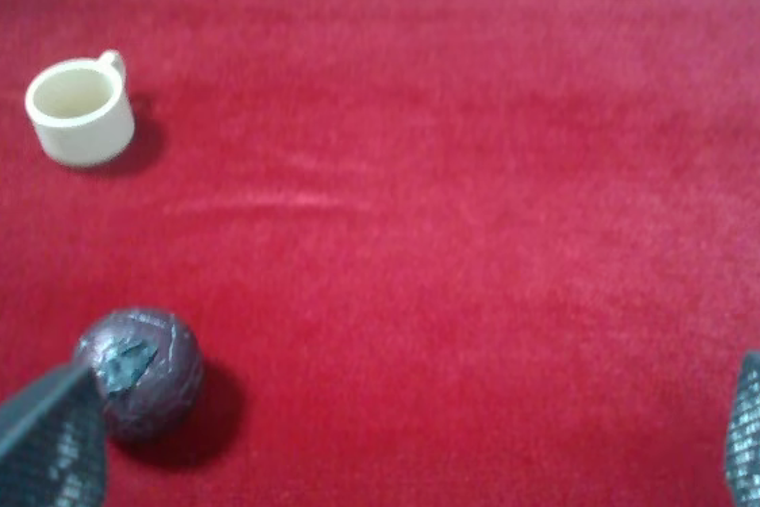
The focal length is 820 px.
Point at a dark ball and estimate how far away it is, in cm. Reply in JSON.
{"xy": [142, 354], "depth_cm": 36.6}
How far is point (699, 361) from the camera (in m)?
0.432
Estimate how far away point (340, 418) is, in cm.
40.4
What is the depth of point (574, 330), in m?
0.441
